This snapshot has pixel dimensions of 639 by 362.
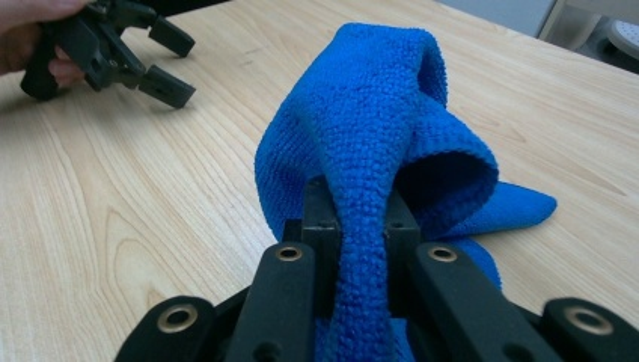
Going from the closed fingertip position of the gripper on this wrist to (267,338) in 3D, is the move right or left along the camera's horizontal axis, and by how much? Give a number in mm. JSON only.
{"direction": "left", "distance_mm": 16}

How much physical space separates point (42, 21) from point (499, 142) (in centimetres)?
36.7

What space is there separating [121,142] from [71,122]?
5.9cm

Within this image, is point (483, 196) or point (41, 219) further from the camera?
point (41, 219)

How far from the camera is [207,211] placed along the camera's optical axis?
0.714ft

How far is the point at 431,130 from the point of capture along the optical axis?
0.101 meters

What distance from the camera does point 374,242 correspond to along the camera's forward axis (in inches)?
2.93

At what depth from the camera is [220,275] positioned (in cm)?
18.8

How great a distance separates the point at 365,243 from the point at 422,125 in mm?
47

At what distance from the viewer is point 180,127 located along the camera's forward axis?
0.909 ft

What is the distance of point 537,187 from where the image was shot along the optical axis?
0.232 metres

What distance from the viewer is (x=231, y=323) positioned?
64 millimetres

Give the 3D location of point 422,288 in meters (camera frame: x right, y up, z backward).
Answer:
(0.020, -0.021, -0.064)

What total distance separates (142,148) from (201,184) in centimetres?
6.8

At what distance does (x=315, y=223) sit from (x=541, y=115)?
0.298 metres

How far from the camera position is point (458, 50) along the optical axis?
14.51 inches

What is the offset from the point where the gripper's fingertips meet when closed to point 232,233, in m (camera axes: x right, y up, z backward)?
(-0.063, -0.027, -0.095)

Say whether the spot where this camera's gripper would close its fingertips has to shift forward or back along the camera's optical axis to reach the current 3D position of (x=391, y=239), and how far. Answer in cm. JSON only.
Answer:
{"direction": "back", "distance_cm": 3.7}

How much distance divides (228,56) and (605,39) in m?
2.043

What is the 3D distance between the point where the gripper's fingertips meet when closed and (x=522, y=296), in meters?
0.136

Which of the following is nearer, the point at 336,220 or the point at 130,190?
the point at 336,220

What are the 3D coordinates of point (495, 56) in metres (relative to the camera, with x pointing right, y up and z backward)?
(0.194, 0.137, -0.358)

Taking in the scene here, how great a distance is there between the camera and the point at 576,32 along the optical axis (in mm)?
1427

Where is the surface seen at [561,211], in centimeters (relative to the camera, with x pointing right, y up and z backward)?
(16.2, -2.1, -21.8)

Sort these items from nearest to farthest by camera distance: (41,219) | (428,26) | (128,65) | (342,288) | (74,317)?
(342,288)
(74,317)
(41,219)
(128,65)
(428,26)

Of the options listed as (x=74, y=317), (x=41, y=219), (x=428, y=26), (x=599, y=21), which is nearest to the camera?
(x=74, y=317)
